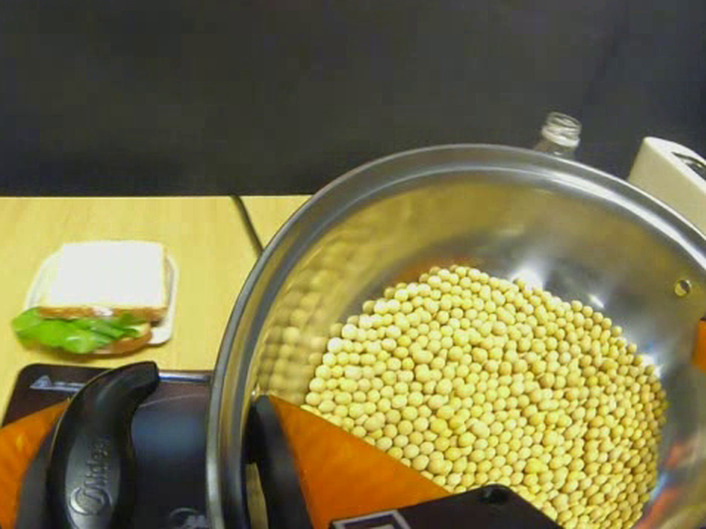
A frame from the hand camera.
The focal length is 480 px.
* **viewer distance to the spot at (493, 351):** 8.6 in
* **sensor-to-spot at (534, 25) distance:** 20.8 in
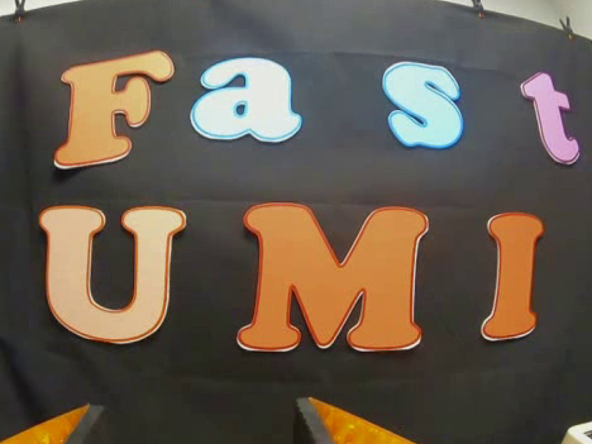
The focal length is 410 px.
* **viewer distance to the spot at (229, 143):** 29.4 in
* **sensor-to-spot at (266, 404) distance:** 26.4 in
